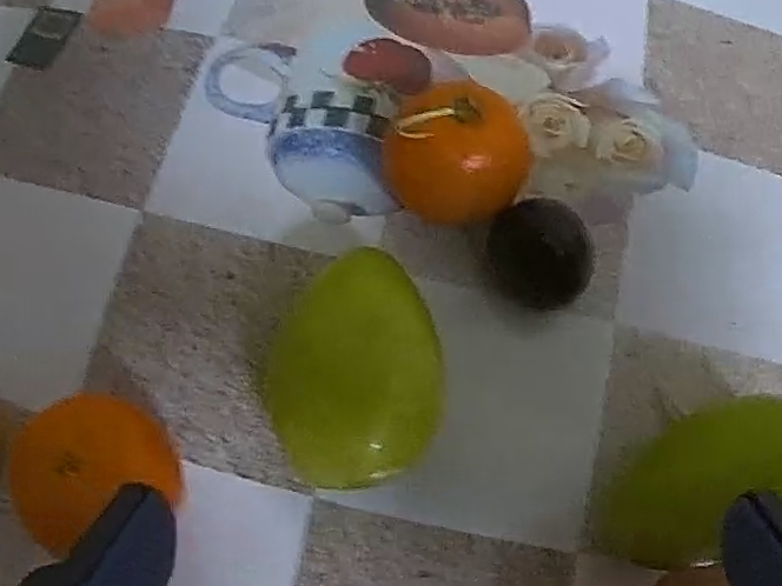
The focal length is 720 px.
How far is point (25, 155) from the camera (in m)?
0.190
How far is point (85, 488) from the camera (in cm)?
13.2
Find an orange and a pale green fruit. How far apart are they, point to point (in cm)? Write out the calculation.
Orange: pixel (74, 452), depth ~ 13.4 cm
Pale green fruit: pixel (356, 361), depth ~ 14.6 cm
Gap in the image plane ~ 6.2 cm
Depth gap = 14.6 - 13.4 = 1.2 cm
Straight-line distance = sqrt(gap in the image plane**2 + depth gap**2) = sqrt(6.2**2 + 1.2**2) = 6.3 cm
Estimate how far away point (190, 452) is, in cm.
16.9
